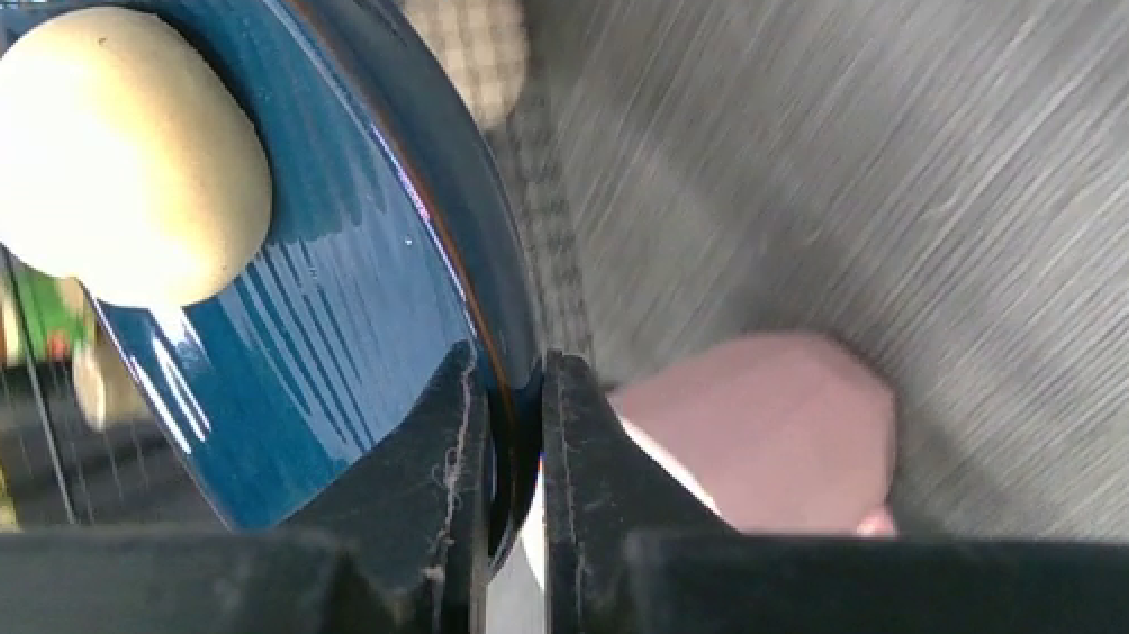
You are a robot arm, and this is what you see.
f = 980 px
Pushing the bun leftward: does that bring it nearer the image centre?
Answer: no
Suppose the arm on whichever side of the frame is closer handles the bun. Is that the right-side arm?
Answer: no
